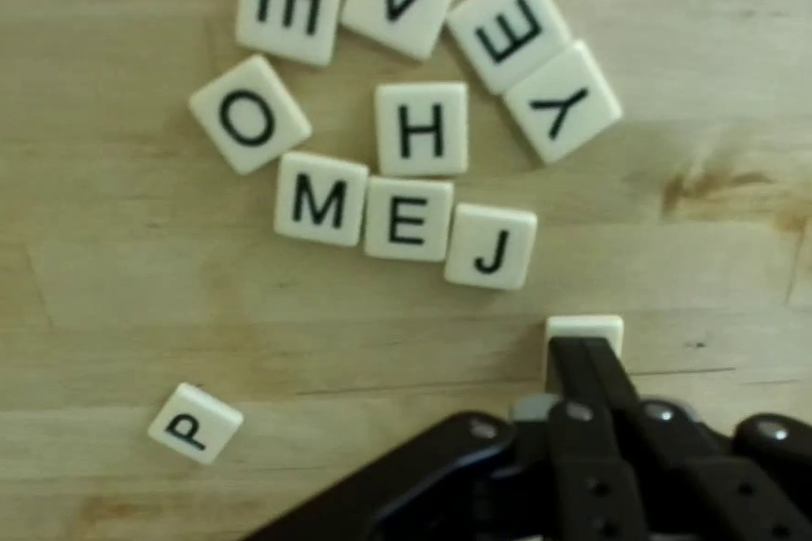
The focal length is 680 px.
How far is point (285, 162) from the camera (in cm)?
14.6
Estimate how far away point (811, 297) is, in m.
0.169
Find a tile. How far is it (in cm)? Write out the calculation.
Pixel: (245, 107)
Edges: (213, 141), (288, 91)
Size in the image = sqrt((288 - 213)**2 + (141 - 91)**2) = 90 px
Physical size ~ 1.9 cm
Distance from the camera = focal length * physical size / size in the image = 680 * 1.9 / 90 = 14.4 cm
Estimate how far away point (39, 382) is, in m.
0.177
